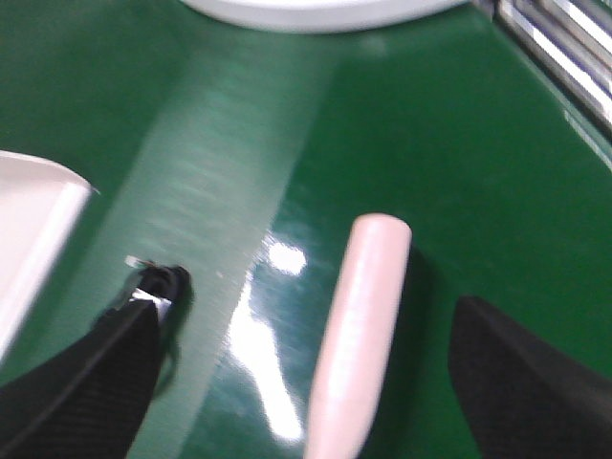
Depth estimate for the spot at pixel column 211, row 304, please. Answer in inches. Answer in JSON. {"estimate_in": 14.4}
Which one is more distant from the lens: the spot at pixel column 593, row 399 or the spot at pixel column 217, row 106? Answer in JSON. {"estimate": "spot at pixel column 217, row 106"}
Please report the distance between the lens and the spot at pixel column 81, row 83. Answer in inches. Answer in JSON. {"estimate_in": 19.9}
